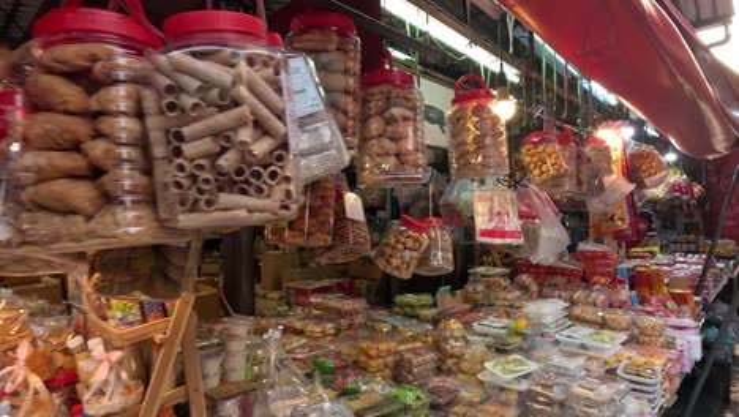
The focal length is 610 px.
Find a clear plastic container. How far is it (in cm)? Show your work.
Location: (220, 123)
Edge pixels: (206, 11), (232, 226)
Span in the image = √((232 - 206)² + (226 - 11)²) = 217 px
Actual span ≈ 22.5 cm
Depth = focal length × actual span / span in the image = 610 × 22.5 / 217 = 63.2 cm
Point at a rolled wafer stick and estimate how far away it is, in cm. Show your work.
Location: (215, 123)
Edge pixels: (171, 136), (250, 112)
Span in the image = √((250 - 171)² + (136 - 112)²) = 83 px
Actual span ≈ 8.4 cm
Depth = focal length × actual span / span in the image = 610 × 8.4 / 83 = 61.7 cm
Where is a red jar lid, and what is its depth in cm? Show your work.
Location: (93, 24)
Edge pixels: (38, 19), (158, 38)
Span in the image = √((158 - 38)² + (38 - 19)²) = 121 px
Actual span ≈ 12.4 cm
Depth = focal length × actual span / span in the image = 610 × 12.4 / 121 = 62.5 cm
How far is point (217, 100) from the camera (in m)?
0.636
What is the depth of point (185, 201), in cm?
62.5
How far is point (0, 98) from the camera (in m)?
0.610
